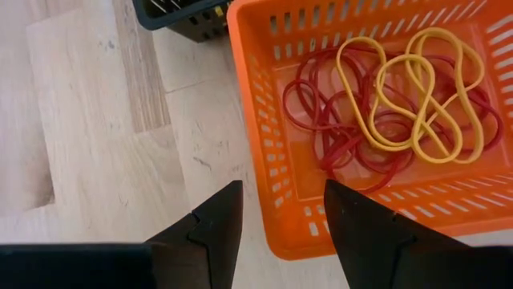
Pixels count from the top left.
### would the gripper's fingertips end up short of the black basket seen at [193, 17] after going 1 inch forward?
yep

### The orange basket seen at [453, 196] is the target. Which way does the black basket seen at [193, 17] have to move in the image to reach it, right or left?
right

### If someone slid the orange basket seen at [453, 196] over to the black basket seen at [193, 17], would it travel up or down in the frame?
up

